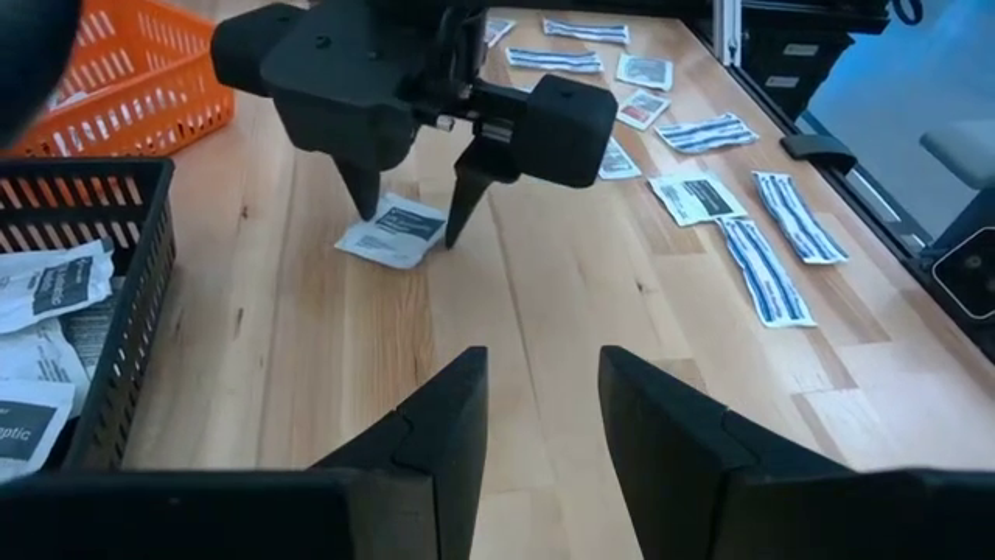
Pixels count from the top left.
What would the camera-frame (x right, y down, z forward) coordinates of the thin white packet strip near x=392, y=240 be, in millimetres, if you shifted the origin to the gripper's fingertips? [-73, -45, 185]
